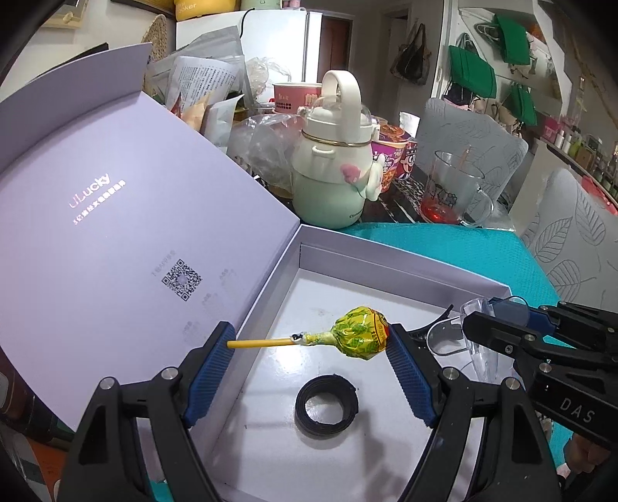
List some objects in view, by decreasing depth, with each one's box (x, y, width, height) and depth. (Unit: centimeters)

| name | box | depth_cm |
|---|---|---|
| gray chair | [415, 98, 113, 120] | 45.7 |
| clear plastic bag | [246, 58, 46, 45] | 40.8 |
| clear glass mug | [421, 151, 73, 76] | 27.4 |
| pink paper bucket | [274, 83, 48, 31] | 25.3 |
| clear plastic bag | [228, 114, 76, 79] | 24.6 |
| white green kettle | [292, 71, 93, 158] | 23.6 |
| black tape roll | [295, 375, 63, 62] | 14.0 |

